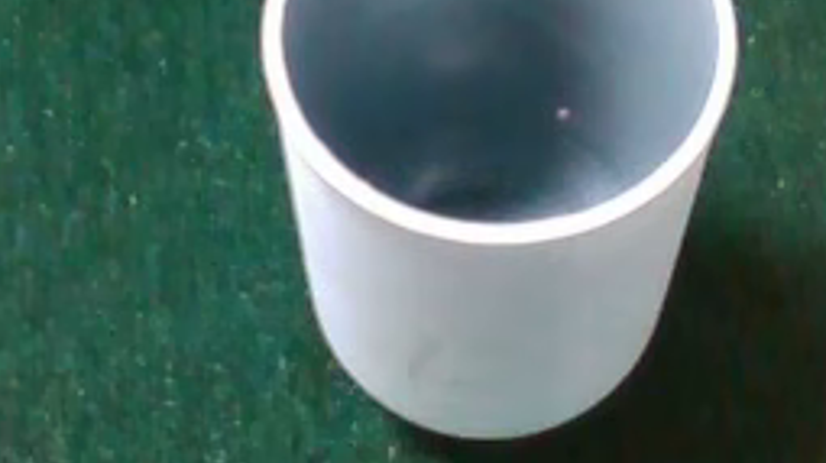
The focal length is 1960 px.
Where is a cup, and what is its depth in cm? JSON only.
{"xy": [497, 134], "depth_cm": 38.0}
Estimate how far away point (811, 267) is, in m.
0.389
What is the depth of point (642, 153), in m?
0.363
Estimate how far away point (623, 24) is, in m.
0.339
